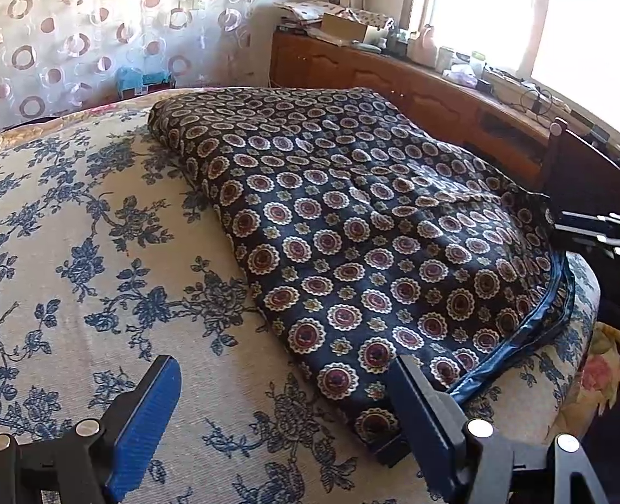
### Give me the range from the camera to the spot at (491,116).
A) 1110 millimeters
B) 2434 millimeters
A

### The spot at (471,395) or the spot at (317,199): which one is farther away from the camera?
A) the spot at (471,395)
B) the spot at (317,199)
B

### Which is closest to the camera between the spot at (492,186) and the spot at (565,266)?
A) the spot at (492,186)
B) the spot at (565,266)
B

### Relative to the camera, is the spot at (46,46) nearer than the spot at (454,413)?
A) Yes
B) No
B

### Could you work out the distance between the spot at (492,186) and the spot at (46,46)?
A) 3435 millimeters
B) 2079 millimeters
B

